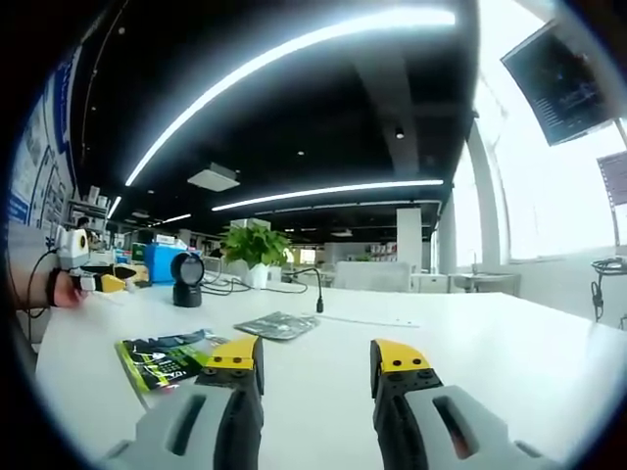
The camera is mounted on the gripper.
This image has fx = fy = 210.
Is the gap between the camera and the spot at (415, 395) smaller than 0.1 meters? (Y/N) Y
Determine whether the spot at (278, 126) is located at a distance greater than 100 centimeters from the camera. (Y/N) Y
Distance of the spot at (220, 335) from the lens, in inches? approximately 11.0 inches
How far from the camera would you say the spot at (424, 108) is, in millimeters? approximately 2017 millimeters
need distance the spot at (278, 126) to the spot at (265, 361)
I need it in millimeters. approximately 3005 millimeters
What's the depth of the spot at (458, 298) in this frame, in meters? approximately 0.693 meters
